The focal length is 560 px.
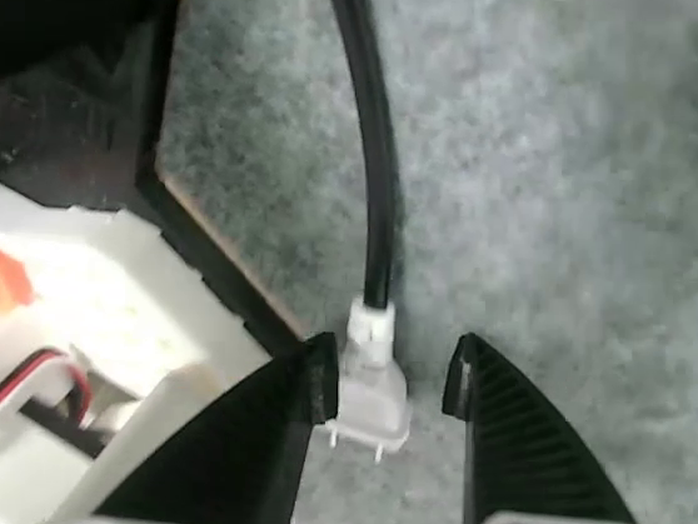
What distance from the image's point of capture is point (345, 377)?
129 mm

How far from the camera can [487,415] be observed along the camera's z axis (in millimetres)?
98

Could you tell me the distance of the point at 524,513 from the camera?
78 mm

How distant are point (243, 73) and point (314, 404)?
66mm

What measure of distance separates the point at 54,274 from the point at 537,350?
0.11 metres

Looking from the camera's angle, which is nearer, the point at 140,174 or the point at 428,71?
the point at 428,71

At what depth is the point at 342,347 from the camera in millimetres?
139

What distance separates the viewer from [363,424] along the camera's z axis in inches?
5.33

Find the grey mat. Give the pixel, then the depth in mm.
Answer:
(592, 213), 96 mm

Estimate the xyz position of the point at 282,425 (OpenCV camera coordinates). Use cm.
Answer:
(-1.2, 2.8, 9.9)

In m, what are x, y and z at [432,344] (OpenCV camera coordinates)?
(0.019, 0.019, 0.128)

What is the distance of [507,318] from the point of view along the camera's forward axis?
0.12 meters

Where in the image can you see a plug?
[373,398]

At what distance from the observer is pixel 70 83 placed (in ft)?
0.38

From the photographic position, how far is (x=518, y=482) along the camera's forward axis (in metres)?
0.08

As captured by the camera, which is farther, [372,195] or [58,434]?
[58,434]

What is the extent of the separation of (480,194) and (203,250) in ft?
0.22

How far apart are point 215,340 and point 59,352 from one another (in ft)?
0.14

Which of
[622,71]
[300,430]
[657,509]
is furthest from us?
[657,509]
